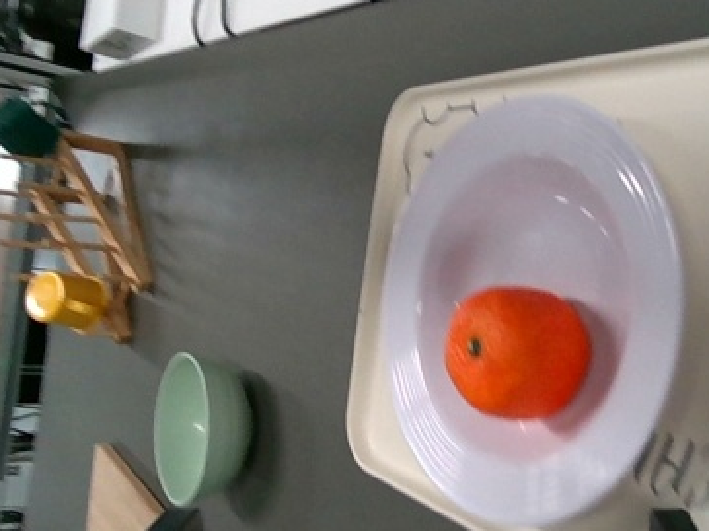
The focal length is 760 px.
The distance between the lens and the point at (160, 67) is 108.2 centimeters.
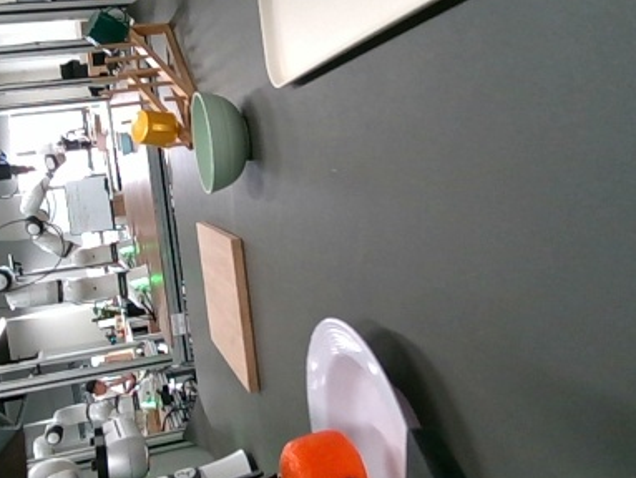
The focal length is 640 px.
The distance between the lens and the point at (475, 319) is 38.3 centimeters.
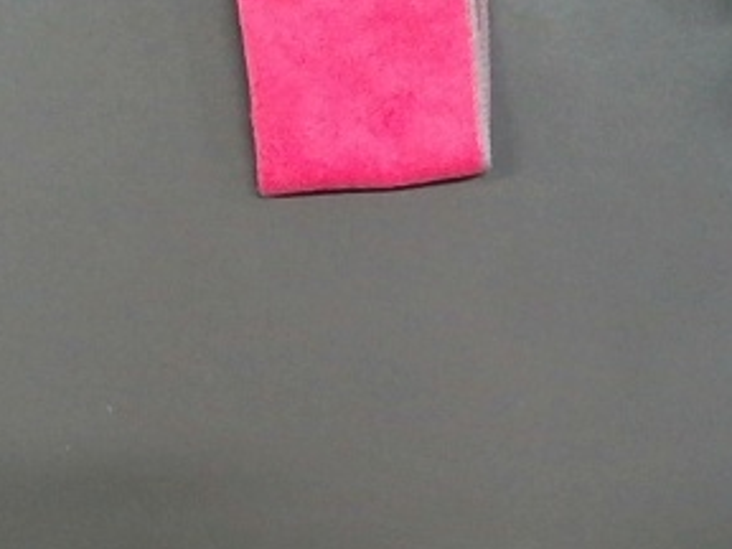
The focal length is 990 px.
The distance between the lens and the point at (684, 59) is 51.9 centimeters.
